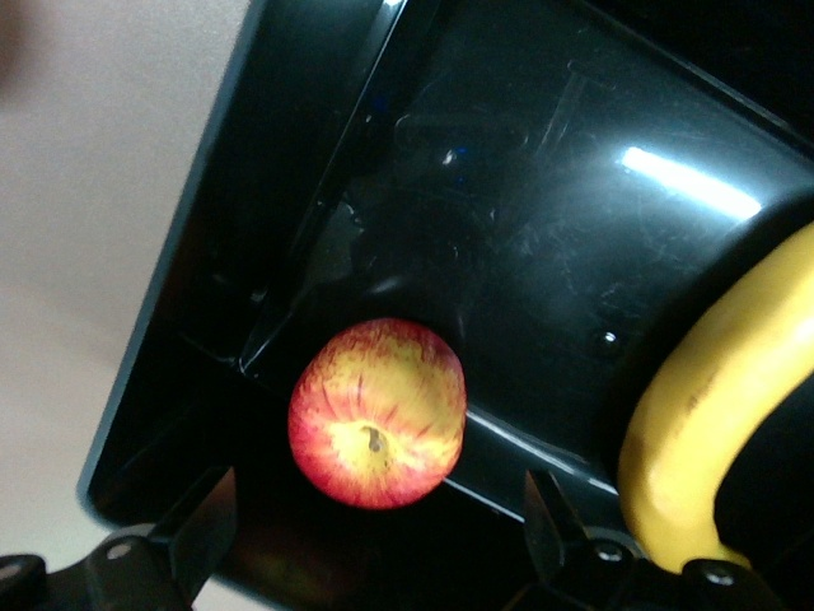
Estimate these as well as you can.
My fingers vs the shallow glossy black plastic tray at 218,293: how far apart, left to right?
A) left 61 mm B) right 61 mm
A) left 61 mm
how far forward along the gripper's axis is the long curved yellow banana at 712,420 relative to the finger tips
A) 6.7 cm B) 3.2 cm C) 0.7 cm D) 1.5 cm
B) 3.2 cm
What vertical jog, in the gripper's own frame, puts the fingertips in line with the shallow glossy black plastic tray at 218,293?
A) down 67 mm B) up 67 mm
B) up 67 mm
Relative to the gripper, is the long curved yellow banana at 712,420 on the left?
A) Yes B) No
B) No
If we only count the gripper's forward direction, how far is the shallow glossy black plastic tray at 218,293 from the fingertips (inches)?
0.9 in
